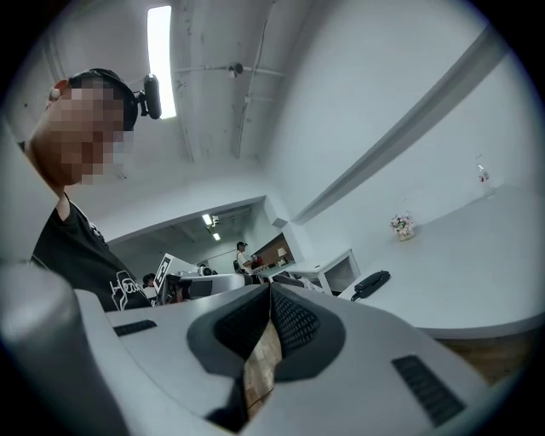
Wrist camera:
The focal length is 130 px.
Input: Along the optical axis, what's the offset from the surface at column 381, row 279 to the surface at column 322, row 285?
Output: around 0.693 meters
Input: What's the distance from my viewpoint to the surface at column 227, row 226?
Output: around 5.387 meters
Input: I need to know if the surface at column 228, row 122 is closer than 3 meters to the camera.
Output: yes
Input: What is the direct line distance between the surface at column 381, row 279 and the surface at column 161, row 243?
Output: around 6.794 meters
